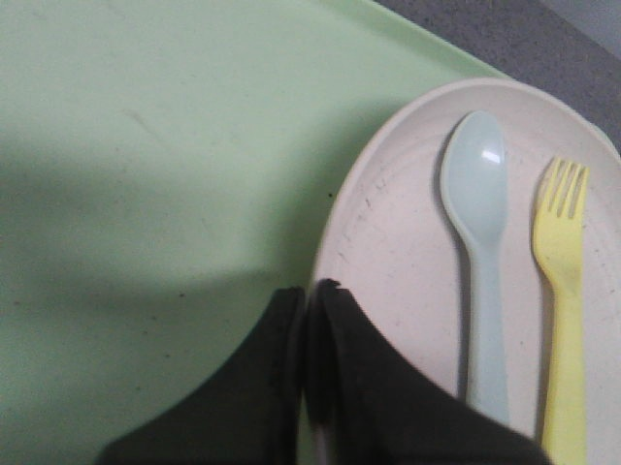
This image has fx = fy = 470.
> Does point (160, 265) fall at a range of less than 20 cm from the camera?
yes
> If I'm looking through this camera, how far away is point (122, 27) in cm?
Close to 14.8 cm.
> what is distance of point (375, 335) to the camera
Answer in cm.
Close to 9.5 cm.
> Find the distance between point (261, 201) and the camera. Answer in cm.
Estimated at 15.8 cm.
